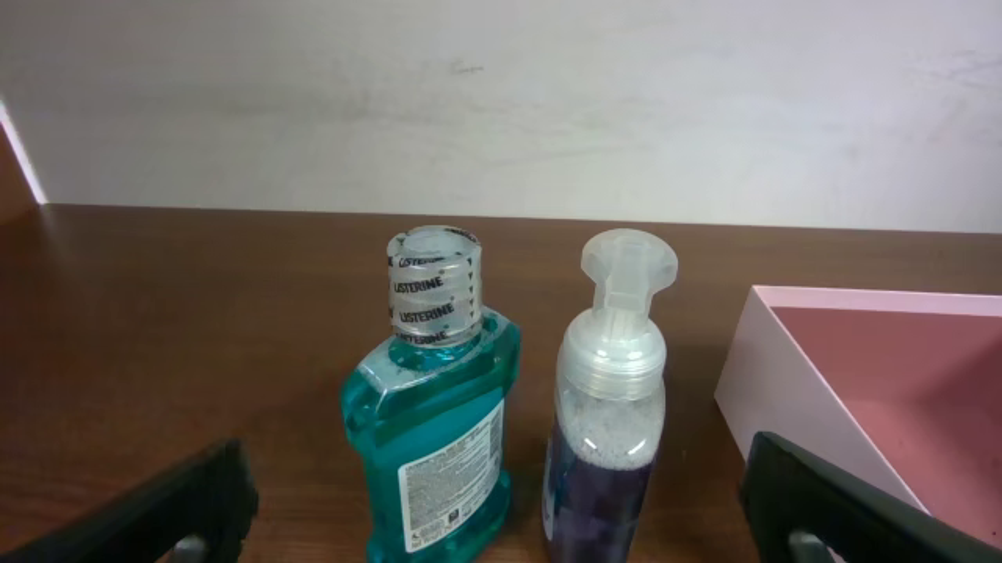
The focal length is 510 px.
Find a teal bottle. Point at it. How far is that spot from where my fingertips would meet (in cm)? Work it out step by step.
Where the fingertips would meet: at (497, 462), depth ≈ 9.5 cm
Teal bottle: at (426, 390), depth ≈ 17.4 cm
Ahead = object depth − fingertip depth = 17.4 − 9.5 = 7.9 cm
Right of the fingertips ≈ -2.5 cm
Down from the fingertips ≈ 0.3 cm
Straight-line distance = √(ahead² + right² + down²) = √(7.9² + (-2.5)² + 0.3²) = 8.3 cm
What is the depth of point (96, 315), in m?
0.42
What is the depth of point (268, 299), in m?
0.45
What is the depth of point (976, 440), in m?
0.33
